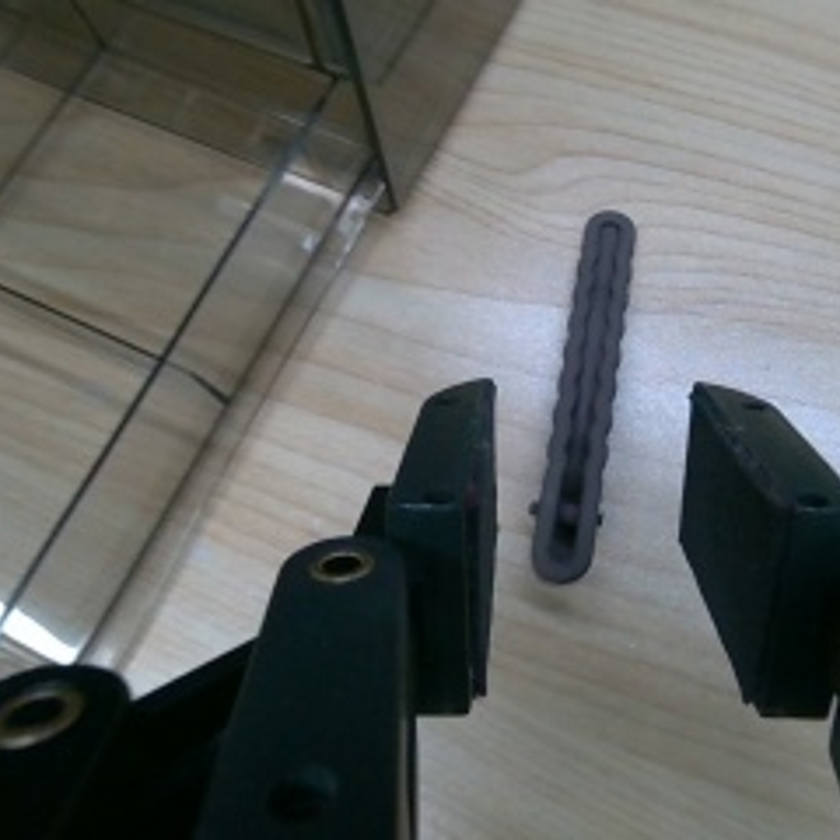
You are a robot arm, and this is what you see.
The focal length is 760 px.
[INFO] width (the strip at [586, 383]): 11 mm
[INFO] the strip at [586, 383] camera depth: 149 mm
